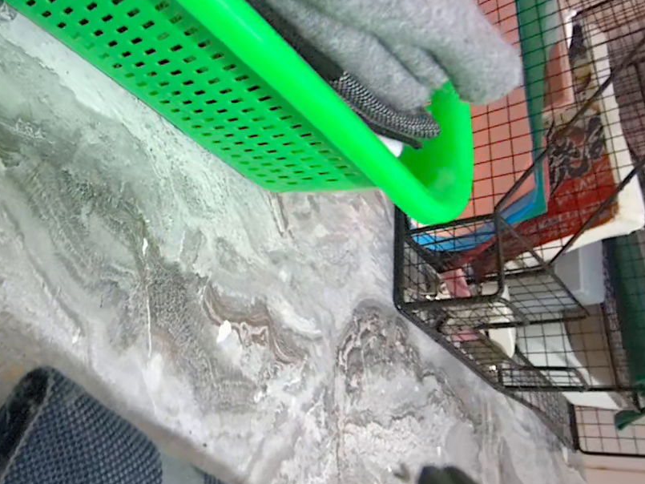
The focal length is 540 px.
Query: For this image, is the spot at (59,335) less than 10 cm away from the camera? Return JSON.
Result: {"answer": false}
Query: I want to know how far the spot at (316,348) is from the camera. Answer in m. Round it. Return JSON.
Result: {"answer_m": 0.33}
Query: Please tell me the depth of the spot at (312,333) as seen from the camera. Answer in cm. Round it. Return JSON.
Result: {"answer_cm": 33}
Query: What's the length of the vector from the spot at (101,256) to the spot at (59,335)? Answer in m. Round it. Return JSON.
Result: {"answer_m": 0.04}
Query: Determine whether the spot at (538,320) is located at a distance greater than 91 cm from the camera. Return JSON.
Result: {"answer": false}
